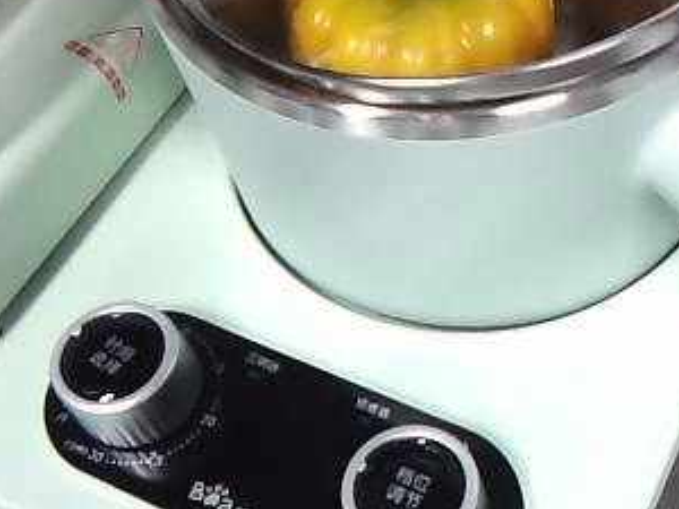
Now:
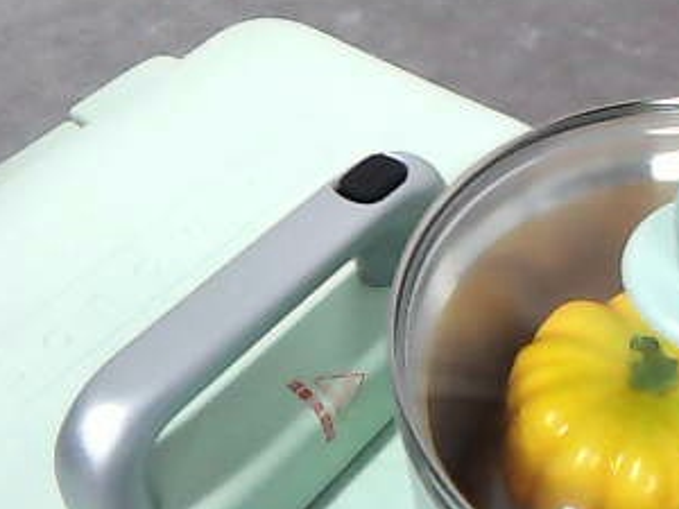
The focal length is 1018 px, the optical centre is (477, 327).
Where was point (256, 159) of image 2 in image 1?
out of view
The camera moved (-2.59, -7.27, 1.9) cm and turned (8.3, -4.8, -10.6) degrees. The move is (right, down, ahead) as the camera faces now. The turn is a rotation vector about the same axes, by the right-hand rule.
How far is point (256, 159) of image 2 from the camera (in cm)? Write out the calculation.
Same point in image 1: out of view, so can't triangulate
Depth by eye ≈ 36.2 cm
